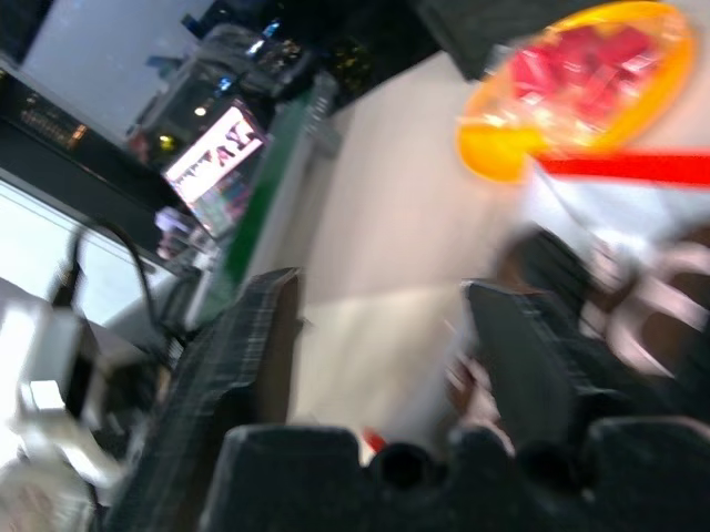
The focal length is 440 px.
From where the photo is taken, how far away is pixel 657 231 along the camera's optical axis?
23.7 centimetres

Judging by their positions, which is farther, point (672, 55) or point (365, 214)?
point (365, 214)

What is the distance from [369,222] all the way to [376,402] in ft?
0.719

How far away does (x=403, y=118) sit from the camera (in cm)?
57.3

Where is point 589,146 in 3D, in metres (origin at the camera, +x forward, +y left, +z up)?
(0.328, -0.181, 0.091)

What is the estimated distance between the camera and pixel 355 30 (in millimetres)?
829

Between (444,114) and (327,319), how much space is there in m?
0.277

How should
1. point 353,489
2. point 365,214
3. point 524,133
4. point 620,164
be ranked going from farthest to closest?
1. point 365,214
2. point 524,133
3. point 620,164
4. point 353,489

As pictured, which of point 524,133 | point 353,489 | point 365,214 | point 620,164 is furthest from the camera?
point 365,214

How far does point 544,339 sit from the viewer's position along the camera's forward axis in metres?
0.076

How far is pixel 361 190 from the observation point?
1.811 feet

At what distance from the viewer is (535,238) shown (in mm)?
279

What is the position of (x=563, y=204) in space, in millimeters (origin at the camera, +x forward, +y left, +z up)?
(276, -135, 39)

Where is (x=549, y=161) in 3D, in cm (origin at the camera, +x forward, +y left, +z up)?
(25.9, -11.8, 6.3)

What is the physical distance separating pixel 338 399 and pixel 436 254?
0.527 feet

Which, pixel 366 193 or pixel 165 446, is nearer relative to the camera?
pixel 165 446

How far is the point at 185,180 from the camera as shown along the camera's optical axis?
87.1cm

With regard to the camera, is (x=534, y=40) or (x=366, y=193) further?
(x=366, y=193)

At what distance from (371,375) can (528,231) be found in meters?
0.184

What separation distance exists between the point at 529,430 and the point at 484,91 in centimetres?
41.4

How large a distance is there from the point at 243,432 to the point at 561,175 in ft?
0.843

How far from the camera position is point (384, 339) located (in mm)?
396

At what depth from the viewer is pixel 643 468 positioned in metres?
0.055
